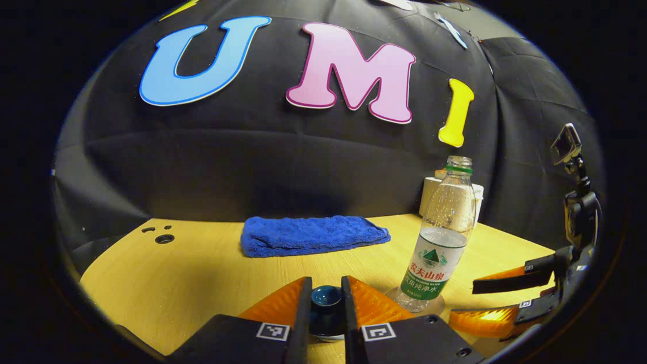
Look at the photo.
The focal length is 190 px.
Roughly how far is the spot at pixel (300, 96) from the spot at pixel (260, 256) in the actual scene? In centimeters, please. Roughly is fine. The distance is about 40 cm.
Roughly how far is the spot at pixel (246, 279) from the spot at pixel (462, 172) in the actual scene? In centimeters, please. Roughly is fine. The distance is about 35 cm.
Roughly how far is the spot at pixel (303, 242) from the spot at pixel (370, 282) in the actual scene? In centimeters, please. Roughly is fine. The distance is about 17 cm.
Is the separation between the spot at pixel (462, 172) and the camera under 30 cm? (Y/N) Y
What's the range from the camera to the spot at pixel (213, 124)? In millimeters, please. Approximately 342 mm.
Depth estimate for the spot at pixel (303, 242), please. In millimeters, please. It's roughly 367 mm from the lens.
